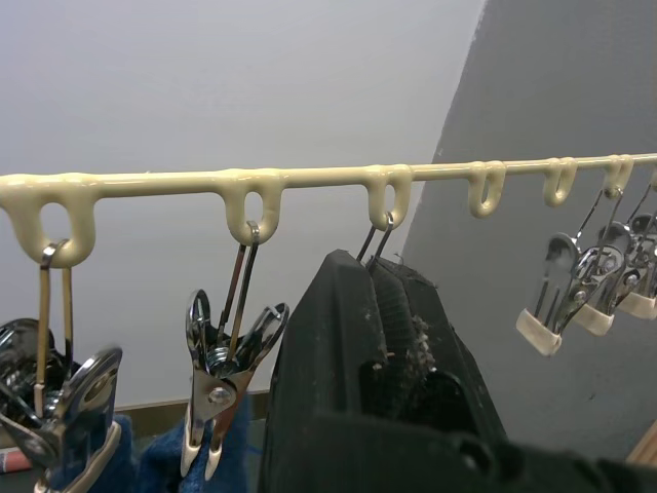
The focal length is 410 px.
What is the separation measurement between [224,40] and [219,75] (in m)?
0.053

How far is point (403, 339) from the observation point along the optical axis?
70 millimetres

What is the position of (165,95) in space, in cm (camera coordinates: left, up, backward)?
(24.8, 23.7, -62.6)

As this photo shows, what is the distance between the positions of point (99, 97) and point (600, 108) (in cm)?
71.7

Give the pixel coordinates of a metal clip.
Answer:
[378, 239]

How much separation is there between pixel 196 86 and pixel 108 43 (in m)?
0.128

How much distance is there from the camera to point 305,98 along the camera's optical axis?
0.701 meters

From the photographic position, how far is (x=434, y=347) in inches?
2.69

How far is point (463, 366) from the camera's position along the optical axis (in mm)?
67

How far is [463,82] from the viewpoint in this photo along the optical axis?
787 millimetres

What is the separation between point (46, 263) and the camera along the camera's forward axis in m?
0.105

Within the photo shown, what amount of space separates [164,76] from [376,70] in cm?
35.3

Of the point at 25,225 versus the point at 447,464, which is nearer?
the point at 447,464

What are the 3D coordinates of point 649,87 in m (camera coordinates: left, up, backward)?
(-0.398, 0.197, -0.491)

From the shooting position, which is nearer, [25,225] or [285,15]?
[25,225]

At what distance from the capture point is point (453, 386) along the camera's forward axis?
64 millimetres

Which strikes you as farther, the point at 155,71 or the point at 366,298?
the point at 155,71

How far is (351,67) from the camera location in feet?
2.283
